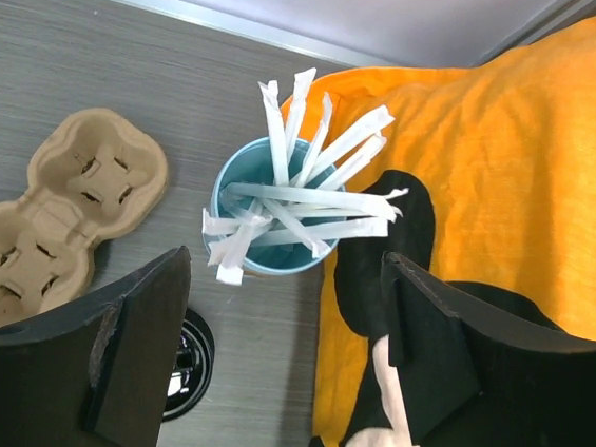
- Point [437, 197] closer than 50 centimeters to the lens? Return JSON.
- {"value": true}
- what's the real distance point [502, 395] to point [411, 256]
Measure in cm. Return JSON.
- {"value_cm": 26.0}
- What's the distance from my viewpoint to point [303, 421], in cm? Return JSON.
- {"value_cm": 44.8}
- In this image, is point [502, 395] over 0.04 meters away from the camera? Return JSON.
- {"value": true}
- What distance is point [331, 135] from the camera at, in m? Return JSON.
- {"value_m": 0.488}
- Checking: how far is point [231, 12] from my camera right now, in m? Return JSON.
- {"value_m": 0.505}
